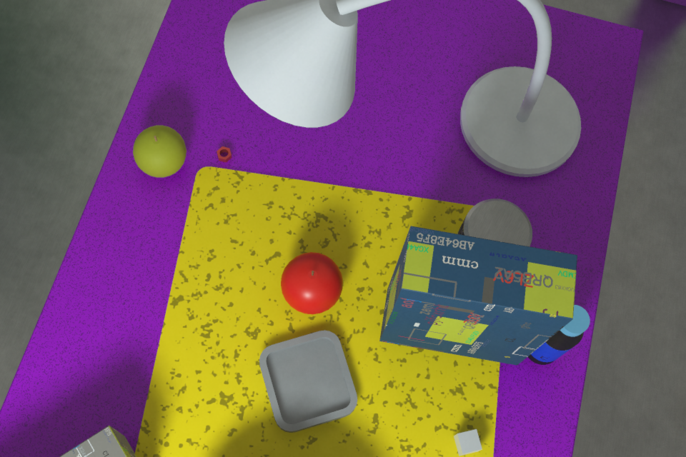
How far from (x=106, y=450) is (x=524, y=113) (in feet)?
2.005

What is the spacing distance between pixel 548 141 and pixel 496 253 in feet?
1.021

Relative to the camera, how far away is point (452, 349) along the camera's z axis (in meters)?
0.944

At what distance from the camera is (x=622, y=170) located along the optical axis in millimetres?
1933

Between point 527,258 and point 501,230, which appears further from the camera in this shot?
point 501,230

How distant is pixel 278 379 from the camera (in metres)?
0.939

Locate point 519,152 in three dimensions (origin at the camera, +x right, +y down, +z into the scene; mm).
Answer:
(216, -93, 1041)

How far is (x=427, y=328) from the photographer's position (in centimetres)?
88.2

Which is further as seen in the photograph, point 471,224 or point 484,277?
point 471,224

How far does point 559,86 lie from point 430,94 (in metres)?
0.163

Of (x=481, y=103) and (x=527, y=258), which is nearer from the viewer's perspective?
(x=527, y=258)

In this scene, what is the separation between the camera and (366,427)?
929 millimetres

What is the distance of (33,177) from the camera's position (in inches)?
72.64

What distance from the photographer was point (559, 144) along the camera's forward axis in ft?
3.439

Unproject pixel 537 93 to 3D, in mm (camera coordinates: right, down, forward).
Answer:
(226, -157, 990)

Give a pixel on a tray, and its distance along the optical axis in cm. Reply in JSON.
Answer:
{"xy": [308, 381], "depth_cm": 94.0}

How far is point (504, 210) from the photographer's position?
910mm

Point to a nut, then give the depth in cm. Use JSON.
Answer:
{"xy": [226, 158], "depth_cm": 102.7}

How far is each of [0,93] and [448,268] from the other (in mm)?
1464
